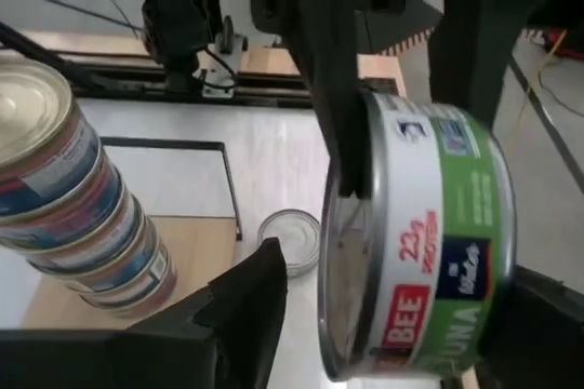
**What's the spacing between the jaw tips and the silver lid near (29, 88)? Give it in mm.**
217 mm

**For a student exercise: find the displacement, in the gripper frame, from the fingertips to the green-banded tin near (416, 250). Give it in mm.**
right: 6 mm, up: 19 mm, back: 30 mm

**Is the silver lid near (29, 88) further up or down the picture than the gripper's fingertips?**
up

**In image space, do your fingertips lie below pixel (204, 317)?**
no

